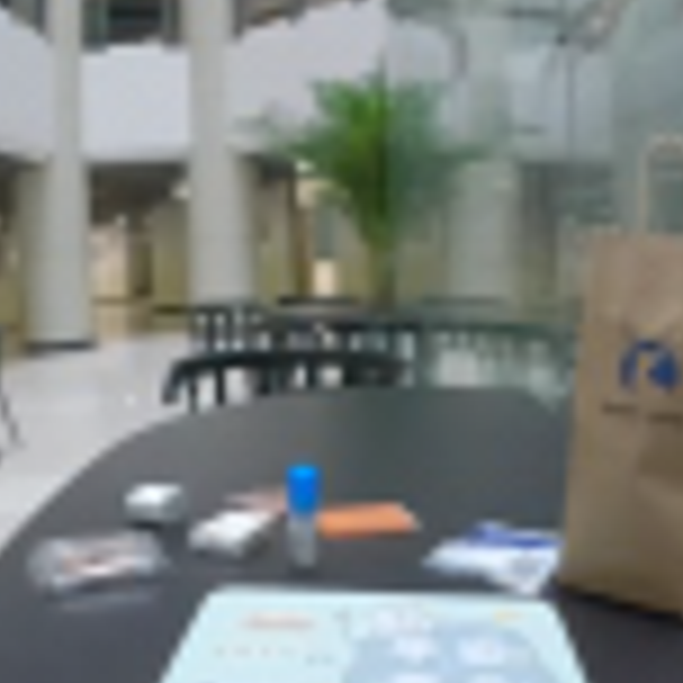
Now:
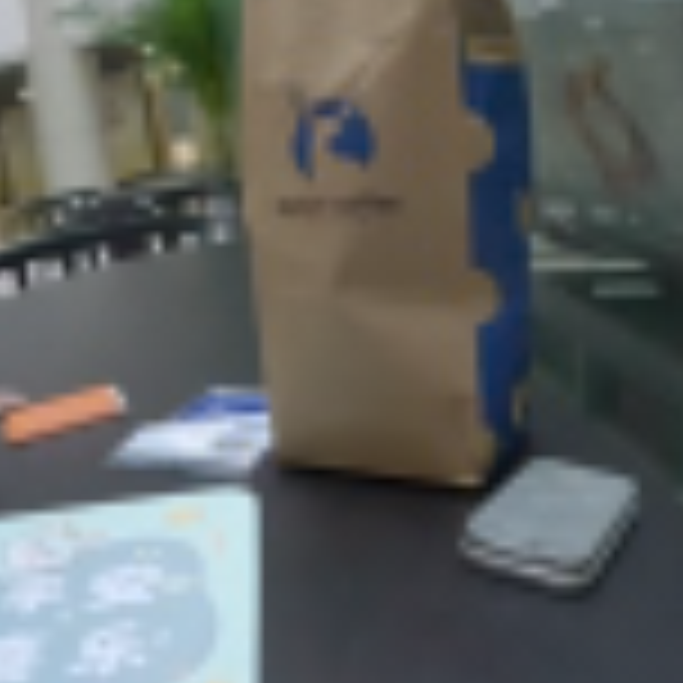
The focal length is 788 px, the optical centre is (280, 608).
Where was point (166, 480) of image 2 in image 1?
[472, 584]
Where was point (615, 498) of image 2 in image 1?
out of view
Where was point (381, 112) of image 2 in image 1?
out of view
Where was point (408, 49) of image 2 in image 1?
out of view
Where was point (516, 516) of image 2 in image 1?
out of view
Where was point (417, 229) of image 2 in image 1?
out of view
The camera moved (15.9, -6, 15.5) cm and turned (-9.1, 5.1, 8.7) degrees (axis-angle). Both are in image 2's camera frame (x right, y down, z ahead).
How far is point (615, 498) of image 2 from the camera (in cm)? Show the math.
Same point in image 1: out of view, so can't triangulate
Depth ≈ 35.6 cm
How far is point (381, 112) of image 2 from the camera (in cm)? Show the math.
Same point in image 1: out of view, so can't triangulate
Depth ≈ 30.6 cm
